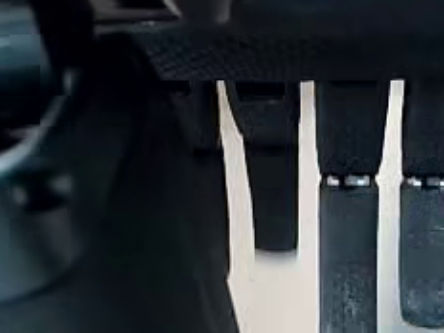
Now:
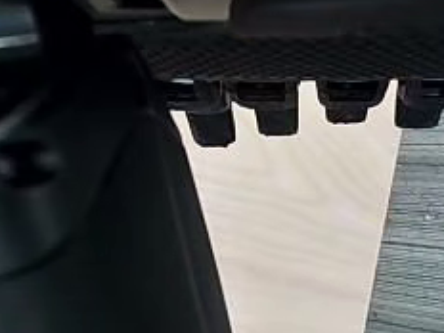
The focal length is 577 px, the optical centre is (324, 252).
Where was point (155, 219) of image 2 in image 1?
on the gripper
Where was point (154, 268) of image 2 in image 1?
on the gripper
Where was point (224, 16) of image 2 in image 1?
on the gripper
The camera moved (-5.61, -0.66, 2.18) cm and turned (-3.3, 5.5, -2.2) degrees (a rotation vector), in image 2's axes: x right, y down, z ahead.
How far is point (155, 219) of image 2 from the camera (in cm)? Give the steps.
Same point in image 1: it moves with the camera, so can't triangulate
Depth ~ 6.4 cm
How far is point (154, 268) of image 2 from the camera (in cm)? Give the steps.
Same point in image 1: it moves with the camera, so can't triangulate
Depth ~ 6.4 cm
